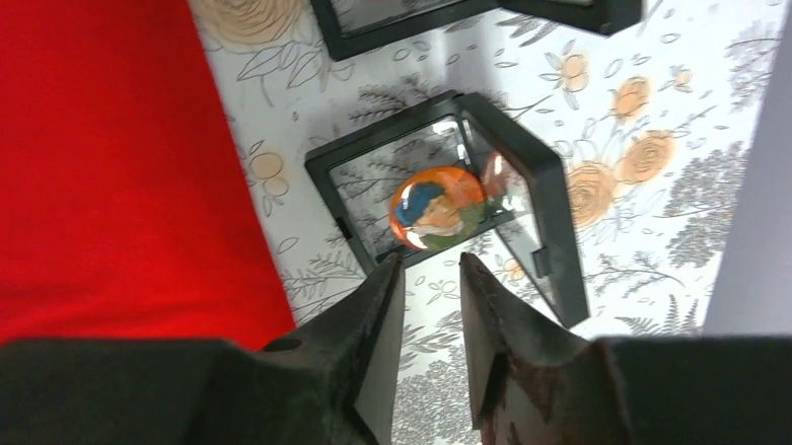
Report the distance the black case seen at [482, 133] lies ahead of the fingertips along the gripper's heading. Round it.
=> 4 centimetres
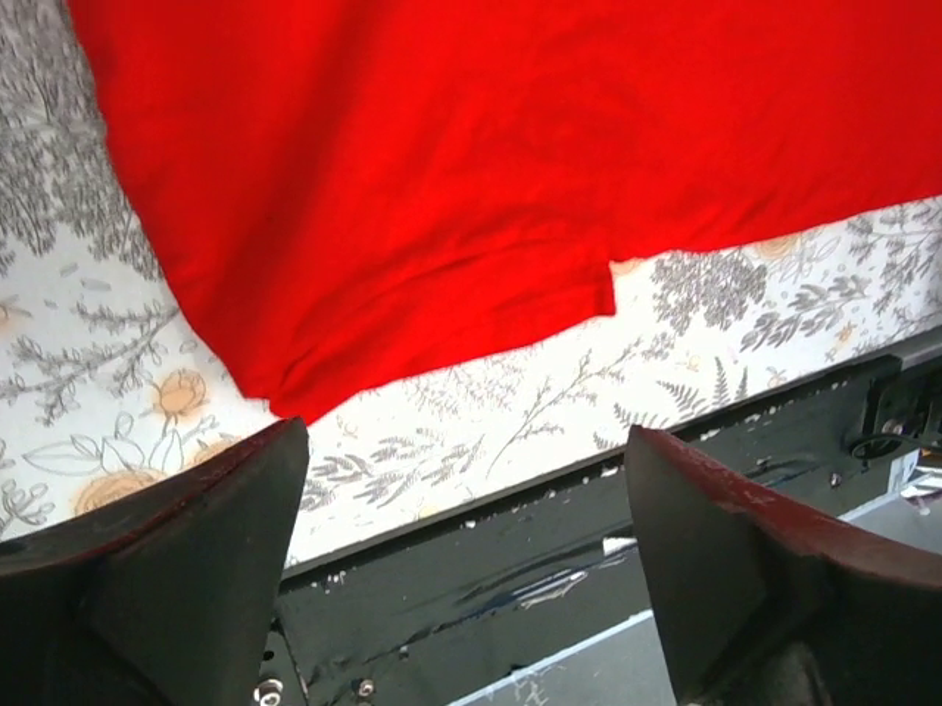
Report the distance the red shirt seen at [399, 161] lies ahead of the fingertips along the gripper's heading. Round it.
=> 14 centimetres
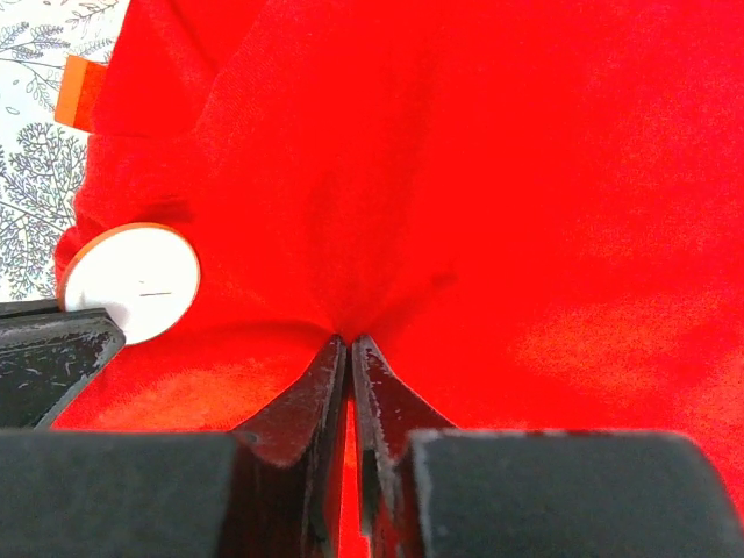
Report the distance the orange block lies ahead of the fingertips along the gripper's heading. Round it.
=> 9 centimetres
